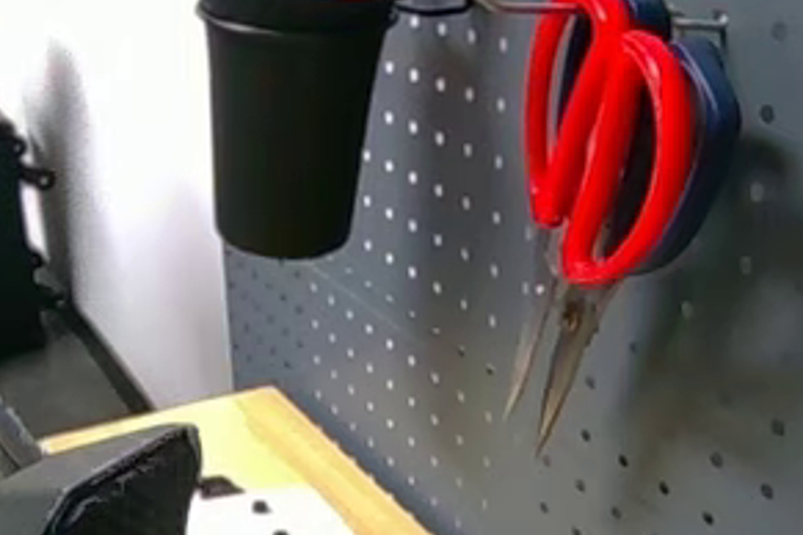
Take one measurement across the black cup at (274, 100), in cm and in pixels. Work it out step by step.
Real span ≈ 6.4 cm
Edges: (213, 100), (368, 100)
Span in the image = 368 - 213 = 155 px
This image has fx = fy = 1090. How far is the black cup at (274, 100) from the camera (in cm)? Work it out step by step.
Distance from the camera = focal length * real span / span in the image = 1090 * 6.4 / 155 = 45.0 cm
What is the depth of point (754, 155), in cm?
33.8
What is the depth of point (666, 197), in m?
0.314
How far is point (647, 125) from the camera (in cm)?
31.9
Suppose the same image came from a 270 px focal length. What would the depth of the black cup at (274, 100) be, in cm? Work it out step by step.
Distance from the camera = focal length * real span / span in the image = 270 * 6.4 / 155 = 11.1 cm
